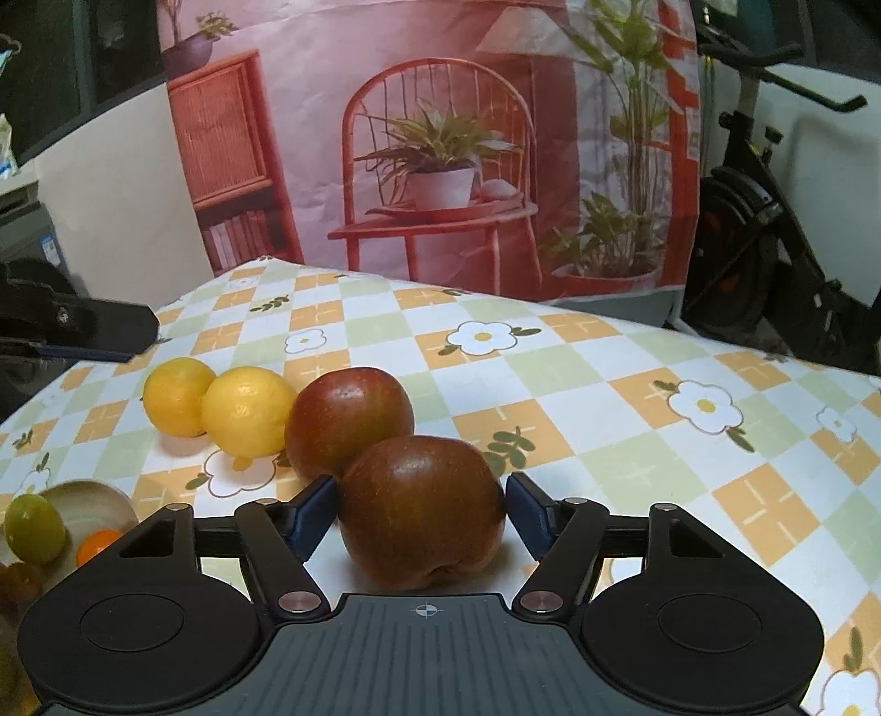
Q: The dark red apple @ x=420, y=500 width? Measure in inches. Return JSON.
A: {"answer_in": 2.2}
Q: How far apart are the orange fruit @ x=102, y=535 and the dark red apple @ x=420, y=500 in real space, point to point? Measure in inches. Return JSON.
A: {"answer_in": 6.5}
Q: For this photo, is the orange fruit @ x=102, y=535 or the dark red apple @ x=420, y=500 closer to the camera? Return JSON.
A: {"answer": "dark red apple"}
